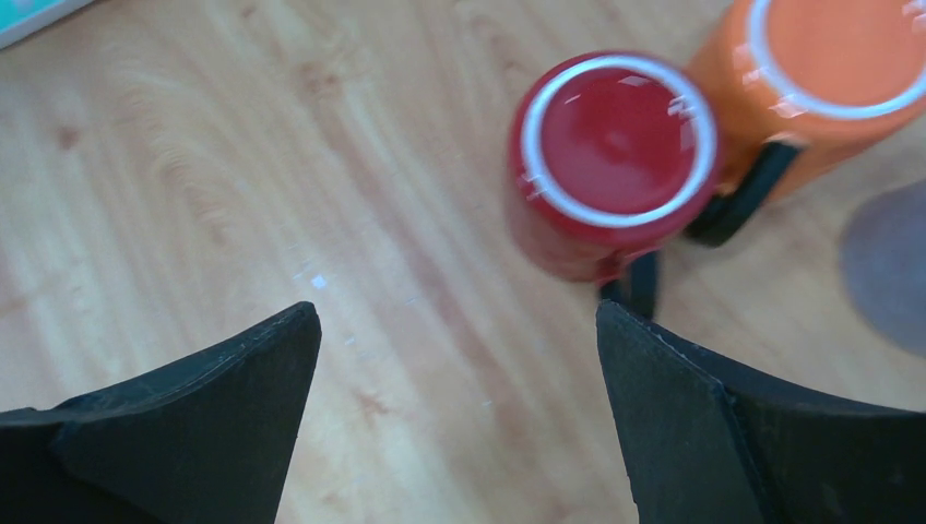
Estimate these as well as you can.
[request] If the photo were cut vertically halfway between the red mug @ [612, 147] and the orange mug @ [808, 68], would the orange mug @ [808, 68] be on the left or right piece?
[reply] right
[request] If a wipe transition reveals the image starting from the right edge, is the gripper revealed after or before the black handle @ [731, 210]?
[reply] after
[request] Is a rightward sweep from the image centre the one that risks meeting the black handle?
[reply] yes
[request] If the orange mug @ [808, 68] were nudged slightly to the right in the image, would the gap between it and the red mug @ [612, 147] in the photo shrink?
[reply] no
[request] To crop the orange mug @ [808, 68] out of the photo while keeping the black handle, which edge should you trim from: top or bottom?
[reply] top
